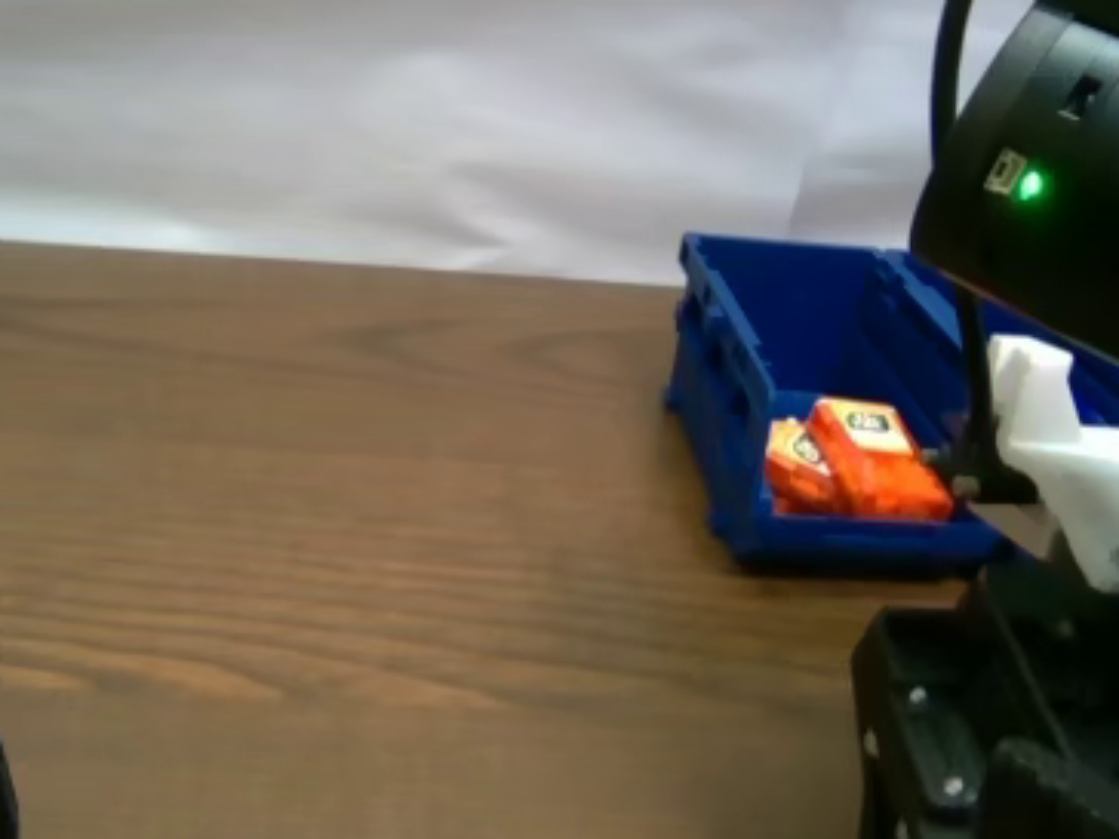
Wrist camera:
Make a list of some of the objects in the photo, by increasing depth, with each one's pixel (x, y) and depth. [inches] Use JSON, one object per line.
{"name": "orange snack packet", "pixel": [800, 480], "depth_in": 15.3}
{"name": "blue plastic crate", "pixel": [767, 330], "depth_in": 19.2}

